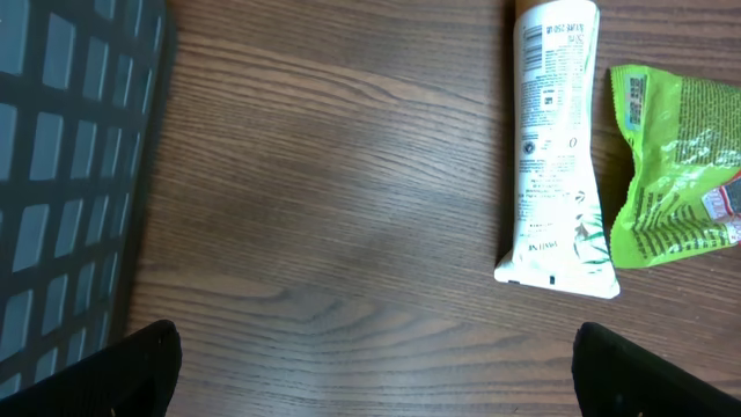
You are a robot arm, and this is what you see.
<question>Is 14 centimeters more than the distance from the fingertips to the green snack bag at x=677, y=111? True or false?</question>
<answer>False.</answer>
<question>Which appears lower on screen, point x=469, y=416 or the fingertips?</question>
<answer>Point x=469, y=416.</answer>
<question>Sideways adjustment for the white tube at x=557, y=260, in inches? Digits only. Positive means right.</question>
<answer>5</answer>
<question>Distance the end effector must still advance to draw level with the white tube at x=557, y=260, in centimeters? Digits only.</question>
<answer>13</answer>
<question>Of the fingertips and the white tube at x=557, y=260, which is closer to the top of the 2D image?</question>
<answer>The white tube at x=557, y=260.</answer>
